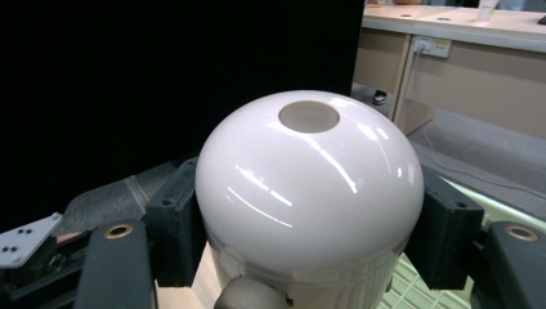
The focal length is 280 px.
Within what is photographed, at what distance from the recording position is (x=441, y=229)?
0.229 ft

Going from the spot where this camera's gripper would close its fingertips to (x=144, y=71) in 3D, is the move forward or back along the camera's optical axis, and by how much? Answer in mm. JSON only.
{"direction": "forward", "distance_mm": 946}

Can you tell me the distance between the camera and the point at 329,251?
0.055 meters

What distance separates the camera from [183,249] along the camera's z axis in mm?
70

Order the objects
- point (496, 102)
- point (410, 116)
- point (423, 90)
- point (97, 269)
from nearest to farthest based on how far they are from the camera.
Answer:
point (97, 269), point (496, 102), point (423, 90), point (410, 116)

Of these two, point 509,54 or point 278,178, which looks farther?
point 509,54

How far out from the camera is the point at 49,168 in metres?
0.969

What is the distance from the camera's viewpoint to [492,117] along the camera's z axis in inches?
51.18

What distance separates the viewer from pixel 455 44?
1300 mm

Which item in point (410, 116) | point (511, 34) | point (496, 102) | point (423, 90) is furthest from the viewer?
point (410, 116)

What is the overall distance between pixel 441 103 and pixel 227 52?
1121 millimetres

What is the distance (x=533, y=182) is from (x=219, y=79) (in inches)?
67.19

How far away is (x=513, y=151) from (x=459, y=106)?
65.7 cm

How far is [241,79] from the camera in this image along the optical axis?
4.576ft

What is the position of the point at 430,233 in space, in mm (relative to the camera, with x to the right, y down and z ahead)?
(42, 21, 74)

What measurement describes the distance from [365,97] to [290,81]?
110.7 cm

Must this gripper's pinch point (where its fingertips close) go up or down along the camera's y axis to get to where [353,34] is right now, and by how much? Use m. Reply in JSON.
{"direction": "up", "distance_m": 0.531}

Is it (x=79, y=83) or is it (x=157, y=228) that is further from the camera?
(x=79, y=83)

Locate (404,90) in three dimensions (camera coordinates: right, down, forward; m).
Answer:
(0.751, -0.360, 1.580)

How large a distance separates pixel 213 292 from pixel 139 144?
96.0 centimetres

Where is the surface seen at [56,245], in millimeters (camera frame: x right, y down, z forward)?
(-240, 101, 307)

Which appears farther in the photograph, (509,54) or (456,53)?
(456,53)

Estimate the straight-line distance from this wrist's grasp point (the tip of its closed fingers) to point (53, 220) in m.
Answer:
0.290

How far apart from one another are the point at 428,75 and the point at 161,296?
5.139 ft

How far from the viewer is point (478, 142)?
1.788 meters

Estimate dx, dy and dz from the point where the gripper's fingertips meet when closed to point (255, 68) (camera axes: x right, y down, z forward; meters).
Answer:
(-0.094, -0.440, 1.307)

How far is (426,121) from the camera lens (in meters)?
1.984
